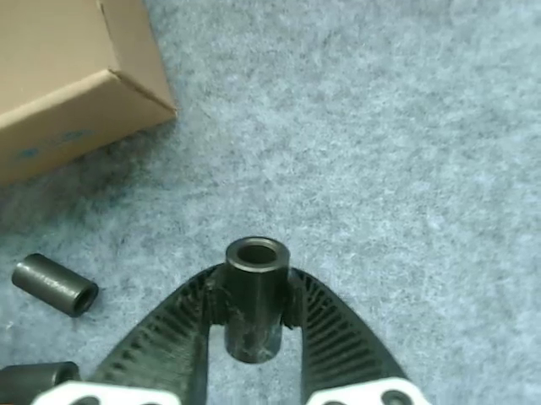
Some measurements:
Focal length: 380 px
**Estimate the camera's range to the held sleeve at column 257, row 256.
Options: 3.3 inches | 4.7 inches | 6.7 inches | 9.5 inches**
4.7 inches

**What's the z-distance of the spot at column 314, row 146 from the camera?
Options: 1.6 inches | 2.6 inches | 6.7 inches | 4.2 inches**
6.7 inches

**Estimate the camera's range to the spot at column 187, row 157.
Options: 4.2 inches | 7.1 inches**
7.1 inches

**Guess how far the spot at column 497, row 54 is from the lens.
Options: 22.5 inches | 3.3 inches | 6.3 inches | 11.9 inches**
6.3 inches

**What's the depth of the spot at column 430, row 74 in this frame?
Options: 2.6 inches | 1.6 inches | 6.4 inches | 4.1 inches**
6.4 inches

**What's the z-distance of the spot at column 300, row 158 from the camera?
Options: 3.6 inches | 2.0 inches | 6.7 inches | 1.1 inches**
6.7 inches

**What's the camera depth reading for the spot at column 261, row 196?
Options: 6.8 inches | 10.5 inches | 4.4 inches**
6.8 inches

